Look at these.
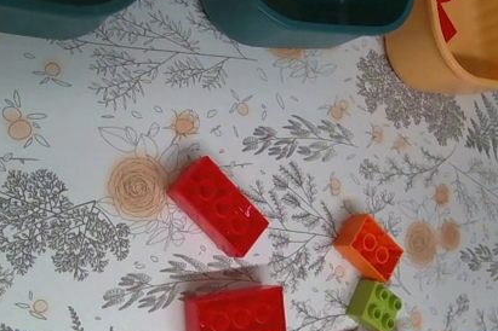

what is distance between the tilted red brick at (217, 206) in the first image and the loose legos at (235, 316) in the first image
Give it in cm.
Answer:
approx 7.2 centimeters
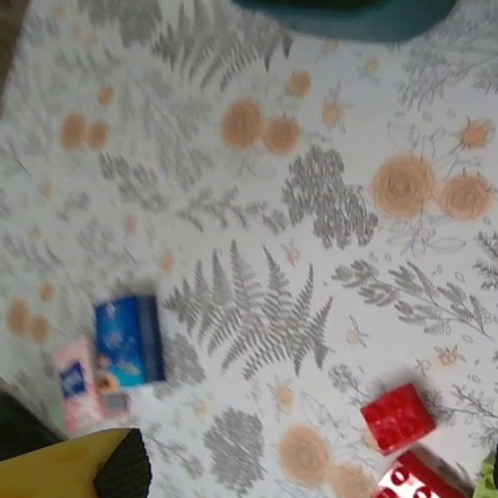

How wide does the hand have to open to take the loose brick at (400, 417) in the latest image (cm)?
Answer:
Best guess: 3.4 centimeters.
